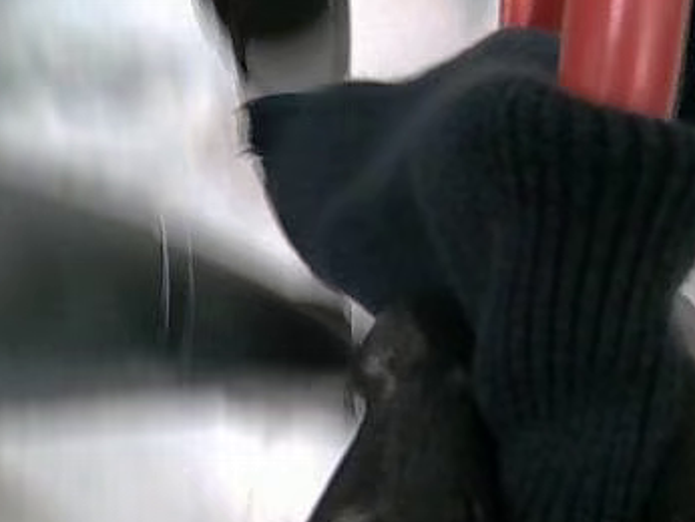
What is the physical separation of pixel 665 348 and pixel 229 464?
2.796ft

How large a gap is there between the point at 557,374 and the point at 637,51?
0.026 meters

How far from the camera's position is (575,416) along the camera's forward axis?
0.192 ft

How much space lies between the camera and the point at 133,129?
0.968 meters

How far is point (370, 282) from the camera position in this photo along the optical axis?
9.6 centimetres

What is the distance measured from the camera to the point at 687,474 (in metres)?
0.056

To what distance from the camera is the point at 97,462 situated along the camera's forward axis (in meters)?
0.903

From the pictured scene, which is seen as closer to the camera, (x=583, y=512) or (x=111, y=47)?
(x=583, y=512)

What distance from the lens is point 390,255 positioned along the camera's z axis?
0.092m

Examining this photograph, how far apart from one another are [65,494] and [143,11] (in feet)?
1.848

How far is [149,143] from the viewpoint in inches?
37.75

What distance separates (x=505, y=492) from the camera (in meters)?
0.060

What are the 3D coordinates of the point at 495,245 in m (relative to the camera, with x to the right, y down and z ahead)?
(0.011, -0.001, 0.061)

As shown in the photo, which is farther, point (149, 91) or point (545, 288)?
point (149, 91)

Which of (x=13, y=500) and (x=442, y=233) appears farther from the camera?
(x=13, y=500)

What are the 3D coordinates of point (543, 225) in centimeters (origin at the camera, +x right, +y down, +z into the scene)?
(1.4, -0.3, 5.8)
